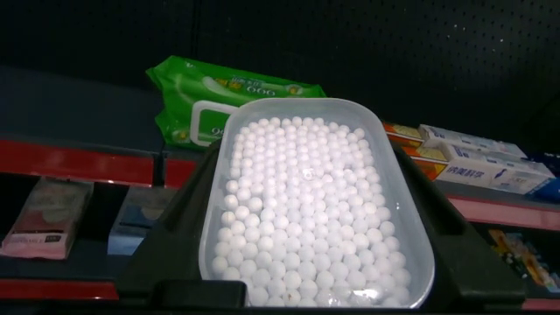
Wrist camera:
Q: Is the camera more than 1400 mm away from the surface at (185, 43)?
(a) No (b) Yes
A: (a)
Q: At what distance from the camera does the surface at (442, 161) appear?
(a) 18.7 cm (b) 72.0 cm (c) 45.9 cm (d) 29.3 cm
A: (c)
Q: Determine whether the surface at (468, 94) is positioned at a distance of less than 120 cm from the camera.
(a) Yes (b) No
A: (a)
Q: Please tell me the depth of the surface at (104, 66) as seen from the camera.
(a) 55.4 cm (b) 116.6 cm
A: (a)
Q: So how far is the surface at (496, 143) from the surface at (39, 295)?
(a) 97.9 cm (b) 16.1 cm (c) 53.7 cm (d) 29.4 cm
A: (a)
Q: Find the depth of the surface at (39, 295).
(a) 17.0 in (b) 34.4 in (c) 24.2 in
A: (c)
